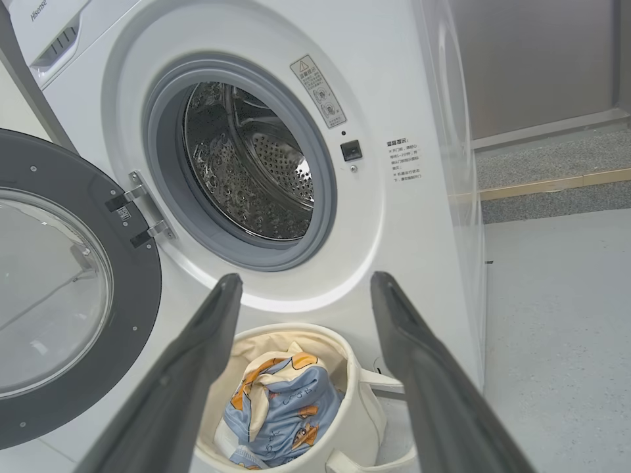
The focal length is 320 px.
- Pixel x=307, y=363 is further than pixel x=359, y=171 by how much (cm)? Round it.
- roughly 9 cm
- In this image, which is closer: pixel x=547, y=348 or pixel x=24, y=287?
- pixel x=24, y=287
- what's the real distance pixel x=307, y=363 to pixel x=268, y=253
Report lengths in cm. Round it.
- roughly 20 cm
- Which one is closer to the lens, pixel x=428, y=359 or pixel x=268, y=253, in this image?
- pixel x=428, y=359
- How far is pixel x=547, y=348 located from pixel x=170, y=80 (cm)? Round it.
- roughly 78 cm
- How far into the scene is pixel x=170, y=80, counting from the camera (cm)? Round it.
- roughly 44 cm
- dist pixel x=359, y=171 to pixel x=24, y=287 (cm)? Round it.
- roughly 50 cm
